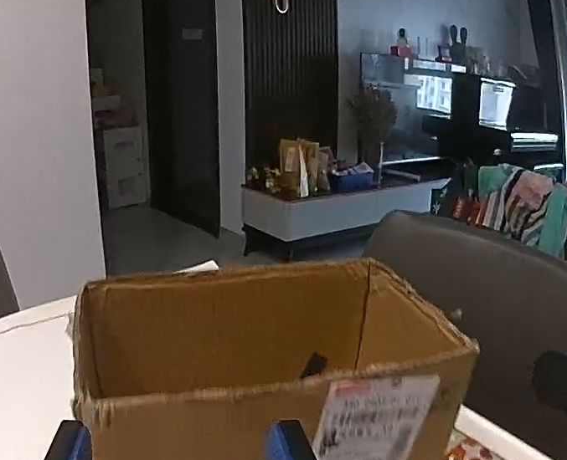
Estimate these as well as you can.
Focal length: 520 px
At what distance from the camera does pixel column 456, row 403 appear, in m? 0.30 m
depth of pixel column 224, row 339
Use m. 0.39 m
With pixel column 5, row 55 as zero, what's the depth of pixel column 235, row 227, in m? 1.75 m
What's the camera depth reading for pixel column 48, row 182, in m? 1.37 m
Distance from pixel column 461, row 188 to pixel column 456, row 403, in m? 1.24 m
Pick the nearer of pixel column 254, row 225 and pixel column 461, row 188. Pixel column 461, row 188
